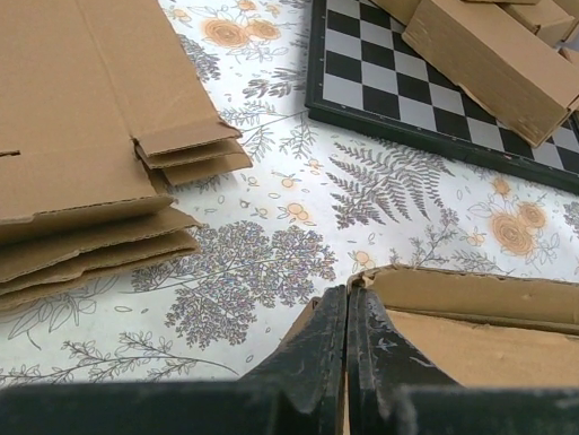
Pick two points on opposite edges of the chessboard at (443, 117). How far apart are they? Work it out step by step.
Physical size ≈ 29.4 cm
Endpoints: (311, 38), (569, 192)
Size in pixels = sqrt((569 - 311)^2 + (192 - 38)^2) = 300 px
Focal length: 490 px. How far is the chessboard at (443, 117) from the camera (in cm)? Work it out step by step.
Depth = focal length * physical size / size in pixels = 490 * 29.4 / 300 = 48.0 cm
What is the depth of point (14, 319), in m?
0.24
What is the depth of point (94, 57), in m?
0.34
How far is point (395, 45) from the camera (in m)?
0.49
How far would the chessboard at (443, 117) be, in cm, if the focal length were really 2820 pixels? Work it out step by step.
Depth = focal length * physical size / size in pixels = 2820 * 29.4 / 300 = 276.4 cm
